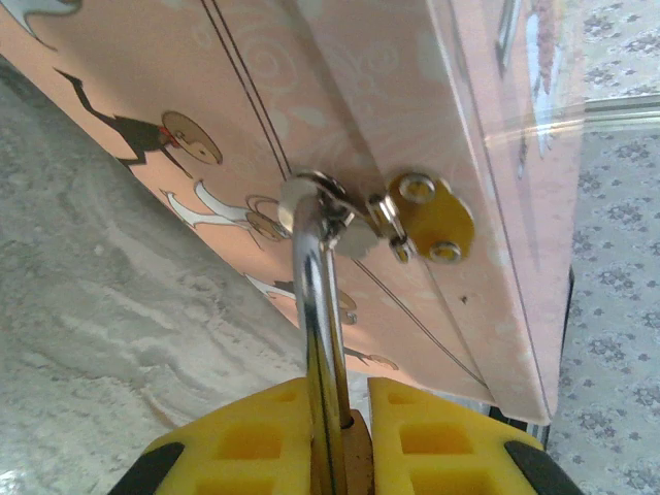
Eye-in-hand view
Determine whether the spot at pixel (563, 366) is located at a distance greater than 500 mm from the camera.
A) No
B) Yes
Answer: B
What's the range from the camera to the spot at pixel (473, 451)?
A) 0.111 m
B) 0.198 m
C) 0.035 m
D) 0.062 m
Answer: D
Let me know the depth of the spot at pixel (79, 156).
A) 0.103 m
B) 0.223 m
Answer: A
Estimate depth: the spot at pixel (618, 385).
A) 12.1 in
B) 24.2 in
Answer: B
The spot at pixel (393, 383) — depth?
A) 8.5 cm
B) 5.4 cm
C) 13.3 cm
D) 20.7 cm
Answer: A
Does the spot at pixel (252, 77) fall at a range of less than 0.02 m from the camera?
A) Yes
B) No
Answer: B
